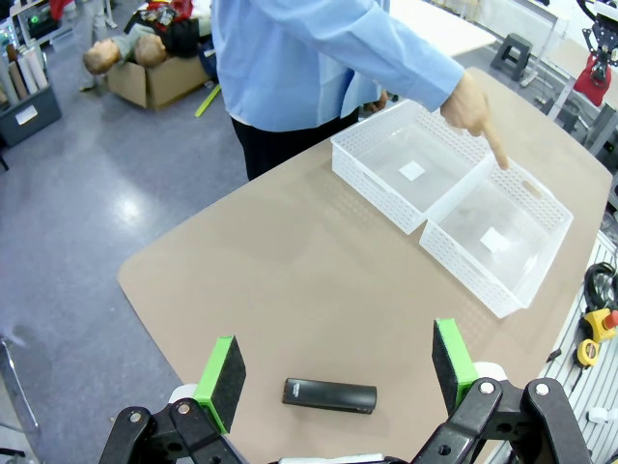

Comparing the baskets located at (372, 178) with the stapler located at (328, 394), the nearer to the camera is the stapler.
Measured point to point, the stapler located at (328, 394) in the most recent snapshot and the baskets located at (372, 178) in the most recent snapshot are 34 centimeters apart.
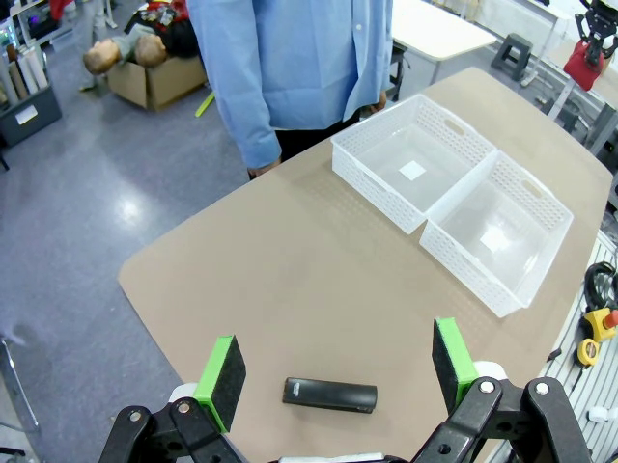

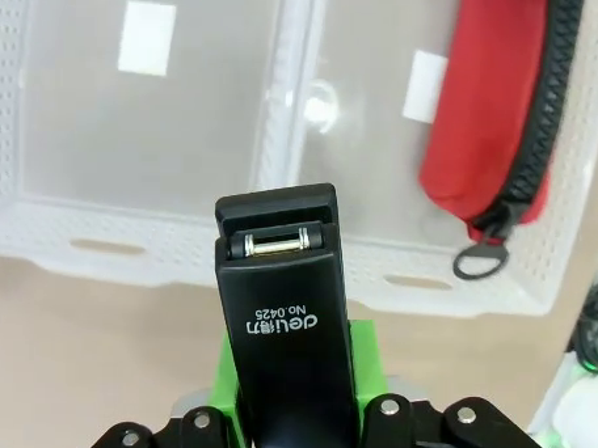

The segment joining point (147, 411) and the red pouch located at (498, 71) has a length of 41 centimeters.
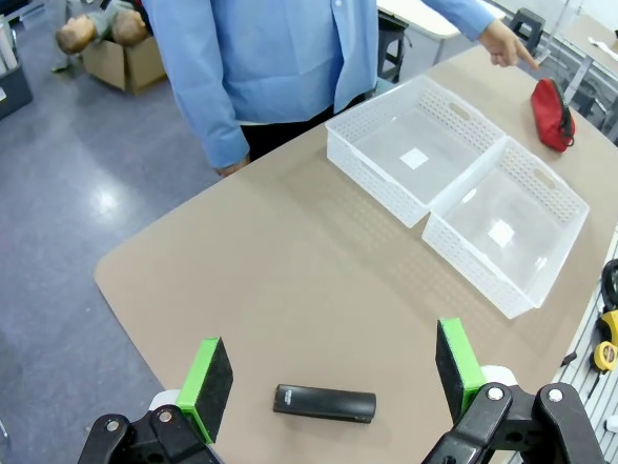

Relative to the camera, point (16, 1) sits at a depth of 249 centimeters.
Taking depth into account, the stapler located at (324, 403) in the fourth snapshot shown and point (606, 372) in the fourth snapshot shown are 65 centimeters apart.
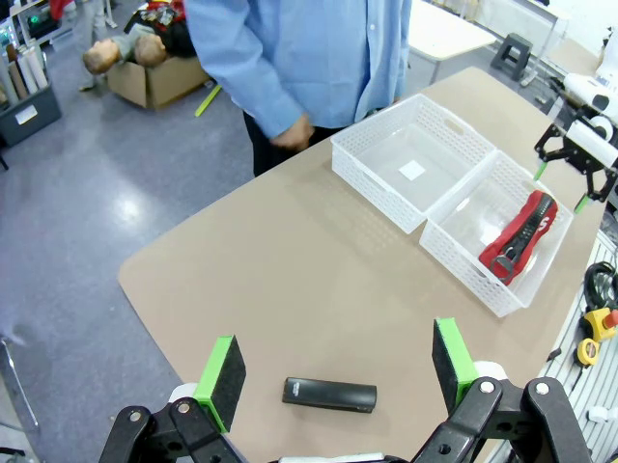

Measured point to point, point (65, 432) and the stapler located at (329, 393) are 135 centimeters apart.
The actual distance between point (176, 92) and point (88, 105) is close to 76 centimeters.
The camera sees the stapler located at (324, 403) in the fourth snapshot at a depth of 40 centimeters.
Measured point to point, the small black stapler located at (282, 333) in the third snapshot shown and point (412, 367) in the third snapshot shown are 35 centimeters apart.
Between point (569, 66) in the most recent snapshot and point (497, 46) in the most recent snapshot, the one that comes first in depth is point (569, 66) in the most recent snapshot.
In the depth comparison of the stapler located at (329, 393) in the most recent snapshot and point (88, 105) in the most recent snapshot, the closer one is the stapler located at (329, 393) in the most recent snapshot.
